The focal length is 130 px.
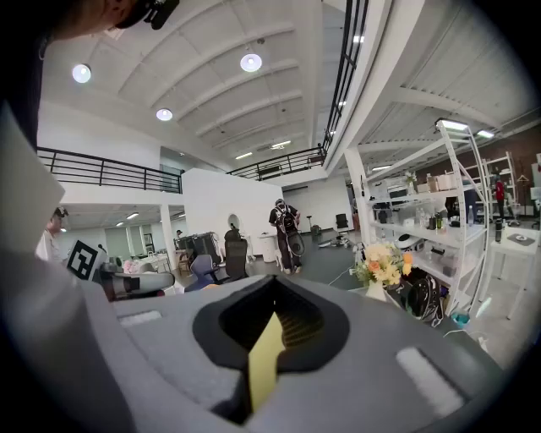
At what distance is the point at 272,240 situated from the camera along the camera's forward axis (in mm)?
3388

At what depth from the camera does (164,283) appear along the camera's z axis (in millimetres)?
164

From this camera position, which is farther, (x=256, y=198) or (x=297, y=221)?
(x=256, y=198)

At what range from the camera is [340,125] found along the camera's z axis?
6.824 feet

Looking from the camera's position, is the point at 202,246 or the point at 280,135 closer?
the point at 202,246

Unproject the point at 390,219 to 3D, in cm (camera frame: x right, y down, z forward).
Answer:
(197.0, 9.6, 170.9)

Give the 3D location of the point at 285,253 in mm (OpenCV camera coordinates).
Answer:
(250, 799, 2511)

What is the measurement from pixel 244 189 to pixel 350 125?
10.130 feet

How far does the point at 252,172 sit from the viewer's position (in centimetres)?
547.0

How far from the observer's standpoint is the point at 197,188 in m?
4.04

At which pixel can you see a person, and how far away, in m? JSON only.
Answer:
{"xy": [286, 233], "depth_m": 2.389}

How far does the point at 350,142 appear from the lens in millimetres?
2100

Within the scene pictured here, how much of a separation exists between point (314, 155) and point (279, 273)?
4.82 meters

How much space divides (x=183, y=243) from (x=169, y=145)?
409.4 cm

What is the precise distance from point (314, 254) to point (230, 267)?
2302 mm

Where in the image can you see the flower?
(383,264)

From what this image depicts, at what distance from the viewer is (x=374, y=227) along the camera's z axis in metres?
2.25

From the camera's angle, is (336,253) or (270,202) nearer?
(336,253)

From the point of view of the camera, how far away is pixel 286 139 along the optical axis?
6.80 metres
